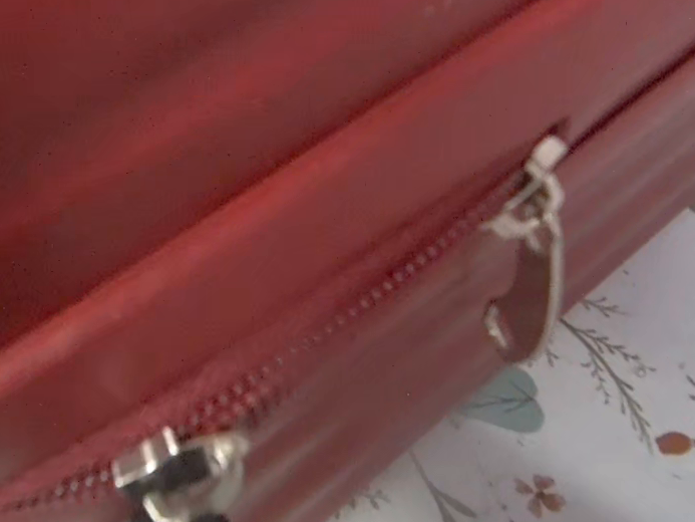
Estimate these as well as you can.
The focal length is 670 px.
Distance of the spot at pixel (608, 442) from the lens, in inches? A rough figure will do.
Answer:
8 in
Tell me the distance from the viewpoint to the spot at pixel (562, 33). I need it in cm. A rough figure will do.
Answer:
8 cm
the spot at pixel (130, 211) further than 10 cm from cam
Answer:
No
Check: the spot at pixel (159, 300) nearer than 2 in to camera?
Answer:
No
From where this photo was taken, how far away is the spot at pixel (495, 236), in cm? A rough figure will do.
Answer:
12 cm
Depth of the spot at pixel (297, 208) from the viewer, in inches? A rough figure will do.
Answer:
3 in
